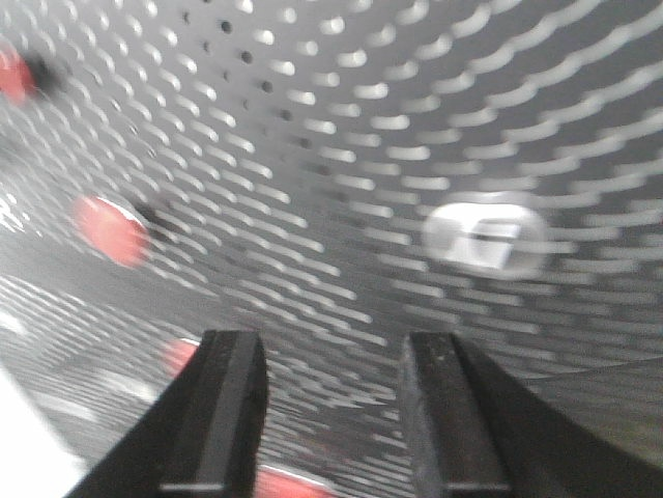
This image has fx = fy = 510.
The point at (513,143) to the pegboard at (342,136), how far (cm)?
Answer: 7.6
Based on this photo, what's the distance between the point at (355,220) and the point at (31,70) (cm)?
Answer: 22.1
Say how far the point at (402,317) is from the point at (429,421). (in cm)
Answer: 21.3
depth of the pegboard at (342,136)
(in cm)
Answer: 23.9
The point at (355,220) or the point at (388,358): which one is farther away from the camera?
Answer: point at (388,358)
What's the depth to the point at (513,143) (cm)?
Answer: 20.3
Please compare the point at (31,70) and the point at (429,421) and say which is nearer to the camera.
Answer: point at (429,421)
